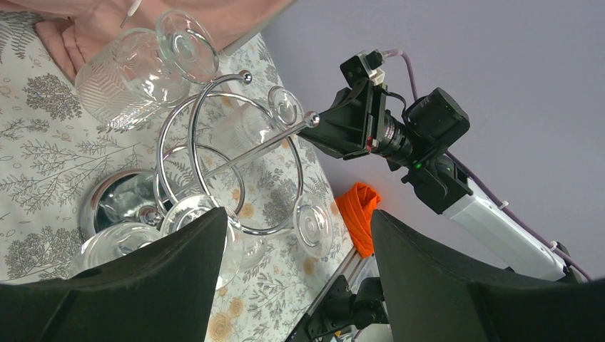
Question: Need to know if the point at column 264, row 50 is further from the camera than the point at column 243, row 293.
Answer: Yes.

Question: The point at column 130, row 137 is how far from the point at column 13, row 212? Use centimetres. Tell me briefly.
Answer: My estimate is 16.8 cm.

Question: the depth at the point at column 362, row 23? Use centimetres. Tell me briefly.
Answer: Close to 79.1 cm.

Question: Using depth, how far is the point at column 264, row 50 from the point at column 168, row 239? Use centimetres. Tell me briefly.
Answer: approx 81.8 cm

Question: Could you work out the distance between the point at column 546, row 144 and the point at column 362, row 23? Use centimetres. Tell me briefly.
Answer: Roughly 52.4 cm in a straight line.

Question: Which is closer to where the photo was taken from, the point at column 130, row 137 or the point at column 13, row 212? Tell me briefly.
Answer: The point at column 13, row 212, I think.

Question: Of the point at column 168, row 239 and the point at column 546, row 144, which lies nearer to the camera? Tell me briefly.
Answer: The point at column 168, row 239 is nearer the lens.

